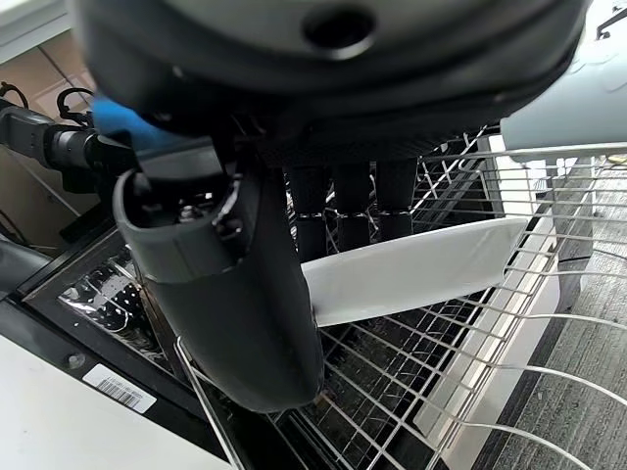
Which one's further back, the surface at (310,72) or the surface at (224,382)?
Answer:
the surface at (224,382)
Say whether the surface at (388,157) is located less than 0.04 m from the camera that shot this. (yes/no)
Answer:
no
How far off is the surface at (315,147) from whoever took this picture? A rough figure will do.
Answer:
0.07 m
Need depth of the surface at (357,208) from the camera. A rough figure will do.
Answer:
0.14 m
depth of the surface at (119,402)
A rough figure will do.
Answer:
0.22 m
Next, the distance between the surface at (298,226) and the surface at (315,147). A rough figure will do.
Answer:
0.07 m
what is distance between the surface at (388,157) and the surface at (310,72)
A rough figure will do.
Answer:
0.04 m
For this image, is the surface at (298,226) less than 0.1 m away from the camera? (yes/no)
Answer:
no
